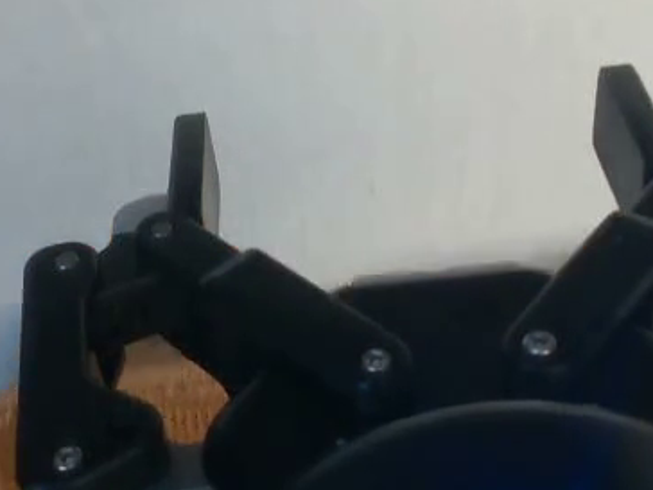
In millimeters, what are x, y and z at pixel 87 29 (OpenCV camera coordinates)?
(-95, -86, 433)

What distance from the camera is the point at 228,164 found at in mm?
477

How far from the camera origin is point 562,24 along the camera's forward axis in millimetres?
450

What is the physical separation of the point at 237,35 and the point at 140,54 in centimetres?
4.0

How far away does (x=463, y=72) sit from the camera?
460 mm

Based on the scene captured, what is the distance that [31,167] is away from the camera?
1.539 ft

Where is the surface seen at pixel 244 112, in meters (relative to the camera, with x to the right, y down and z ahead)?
(-0.035, -0.056, 0.461)

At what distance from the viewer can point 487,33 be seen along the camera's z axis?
45.0cm

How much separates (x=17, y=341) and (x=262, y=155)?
161mm

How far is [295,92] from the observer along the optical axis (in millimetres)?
458

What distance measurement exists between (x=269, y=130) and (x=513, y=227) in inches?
4.97

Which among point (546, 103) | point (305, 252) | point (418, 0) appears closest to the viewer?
point (418, 0)

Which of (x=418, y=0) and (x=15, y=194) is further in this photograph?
(x=15, y=194)

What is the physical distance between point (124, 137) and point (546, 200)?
0.631ft

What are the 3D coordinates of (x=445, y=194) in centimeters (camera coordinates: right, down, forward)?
(5.4, -2.3, 49.7)

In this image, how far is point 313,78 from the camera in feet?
1.49

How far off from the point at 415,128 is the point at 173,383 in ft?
0.50

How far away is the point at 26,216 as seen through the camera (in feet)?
1.59

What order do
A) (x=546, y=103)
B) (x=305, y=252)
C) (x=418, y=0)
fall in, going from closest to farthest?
(x=418, y=0) < (x=546, y=103) < (x=305, y=252)

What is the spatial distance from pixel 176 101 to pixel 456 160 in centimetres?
12.6

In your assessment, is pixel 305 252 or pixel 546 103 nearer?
pixel 546 103

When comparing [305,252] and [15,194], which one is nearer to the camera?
[15,194]

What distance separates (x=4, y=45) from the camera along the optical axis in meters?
0.43
